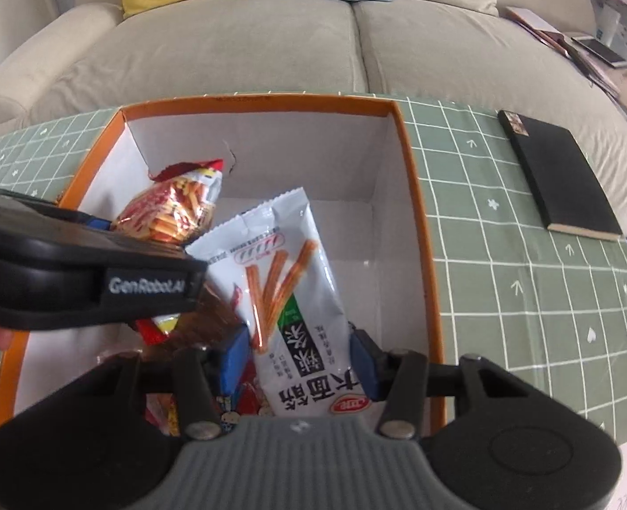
The camera is separated from the white stick-snack bag located at column 292, row 295 by 0.140 m.
In the real scene, the white stick-snack bag located at column 292, row 295 and point column 539, row 278 are separated by 0.264 m, point to point.
The picture puts point column 431, row 283 at a depth of 0.139 m.
Point column 154, row 53 lies at roughly 0.497 m from the camera.
Straight-line distance, point column 431, row 283 to point column 154, row 53: 0.642 m.
